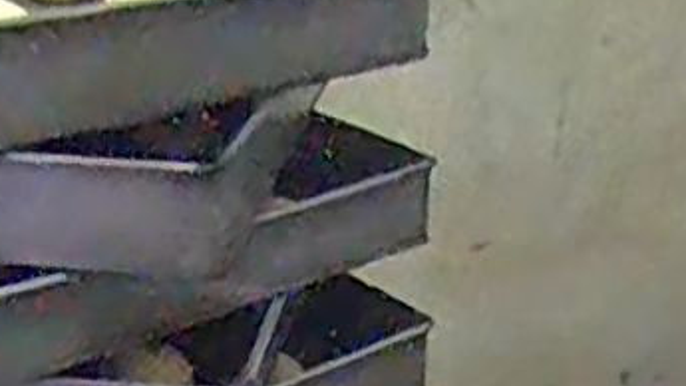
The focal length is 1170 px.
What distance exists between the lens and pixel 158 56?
0.632 metres

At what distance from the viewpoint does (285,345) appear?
82.1cm

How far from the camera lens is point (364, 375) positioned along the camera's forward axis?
838mm

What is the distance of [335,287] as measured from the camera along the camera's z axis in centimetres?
82.0

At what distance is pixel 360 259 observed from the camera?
81.1 cm

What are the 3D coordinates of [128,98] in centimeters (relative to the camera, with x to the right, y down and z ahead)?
(-11.5, -5.0, 63.7)

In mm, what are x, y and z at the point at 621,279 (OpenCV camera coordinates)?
(244, 76, 1015)

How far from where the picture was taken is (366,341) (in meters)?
0.829

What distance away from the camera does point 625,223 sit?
3.257ft

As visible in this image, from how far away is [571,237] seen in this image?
3.386 ft

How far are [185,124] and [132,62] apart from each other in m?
0.047

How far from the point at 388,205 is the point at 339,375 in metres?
0.136

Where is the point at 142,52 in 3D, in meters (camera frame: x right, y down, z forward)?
(-0.105, -0.073, 0.627)

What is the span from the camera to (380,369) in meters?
0.840

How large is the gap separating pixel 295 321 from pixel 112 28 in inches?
10.95
